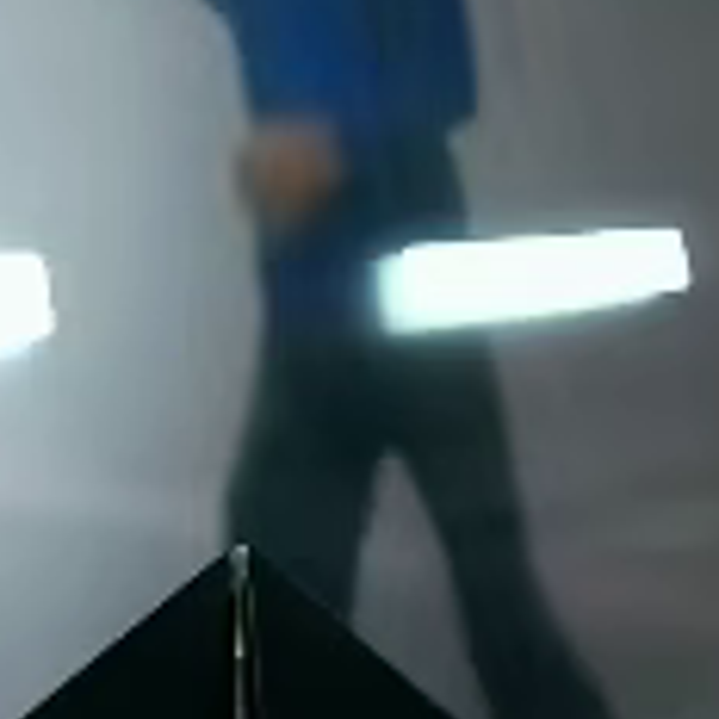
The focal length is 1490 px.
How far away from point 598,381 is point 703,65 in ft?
0.691

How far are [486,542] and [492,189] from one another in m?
0.164

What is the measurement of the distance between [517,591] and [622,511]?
0.296 ft

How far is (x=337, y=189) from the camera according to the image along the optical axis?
2.091ft

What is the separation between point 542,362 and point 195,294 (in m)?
0.213

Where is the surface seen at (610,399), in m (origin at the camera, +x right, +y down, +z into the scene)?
(0.124, 0.020, 0.753)

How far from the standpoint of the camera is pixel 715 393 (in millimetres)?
817

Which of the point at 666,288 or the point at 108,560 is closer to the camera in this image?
the point at 108,560

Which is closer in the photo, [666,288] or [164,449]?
[164,449]

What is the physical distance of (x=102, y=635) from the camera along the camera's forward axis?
525mm

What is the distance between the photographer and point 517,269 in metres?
0.713

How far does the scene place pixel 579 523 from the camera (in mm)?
724

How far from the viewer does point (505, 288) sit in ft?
2.312

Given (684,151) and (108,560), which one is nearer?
(108,560)

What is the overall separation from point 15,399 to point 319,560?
153 mm

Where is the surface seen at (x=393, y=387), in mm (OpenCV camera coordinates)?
(14, 12, 646)

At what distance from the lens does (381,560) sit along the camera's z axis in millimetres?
630

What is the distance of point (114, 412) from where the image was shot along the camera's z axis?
1.773 ft

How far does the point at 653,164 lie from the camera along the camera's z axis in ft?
2.621

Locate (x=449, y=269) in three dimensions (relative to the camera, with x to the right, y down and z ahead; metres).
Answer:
(0.040, -0.041, 0.680)

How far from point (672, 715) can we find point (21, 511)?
0.385m
